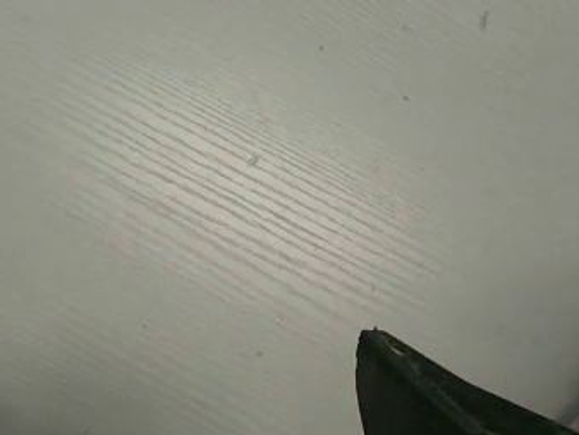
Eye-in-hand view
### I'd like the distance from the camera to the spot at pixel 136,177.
27.6 centimeters.

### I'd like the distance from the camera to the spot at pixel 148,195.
27.7 centimeters.

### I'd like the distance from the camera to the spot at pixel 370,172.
30.5 centimeters.

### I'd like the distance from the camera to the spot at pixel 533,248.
32.3 centimeters.

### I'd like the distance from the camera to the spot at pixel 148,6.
28.4 centimeters.

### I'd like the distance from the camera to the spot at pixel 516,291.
31.9 centimeters.

